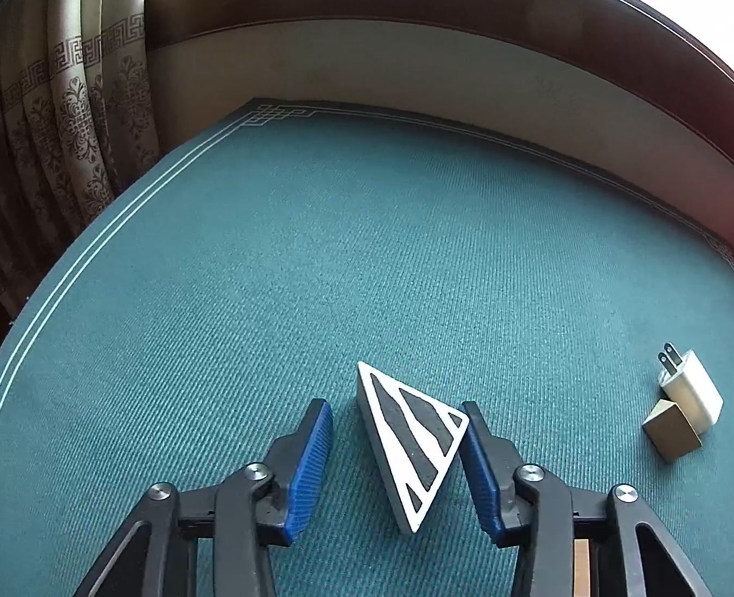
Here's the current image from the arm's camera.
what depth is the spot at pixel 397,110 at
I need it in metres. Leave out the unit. 0.355
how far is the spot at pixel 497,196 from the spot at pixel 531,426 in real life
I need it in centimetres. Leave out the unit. 18.4
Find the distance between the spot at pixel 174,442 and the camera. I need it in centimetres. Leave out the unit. 11.2
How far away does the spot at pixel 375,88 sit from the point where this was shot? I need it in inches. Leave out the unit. 13.6
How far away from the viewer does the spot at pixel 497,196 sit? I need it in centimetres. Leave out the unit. 24.3
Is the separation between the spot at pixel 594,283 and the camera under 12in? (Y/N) Y
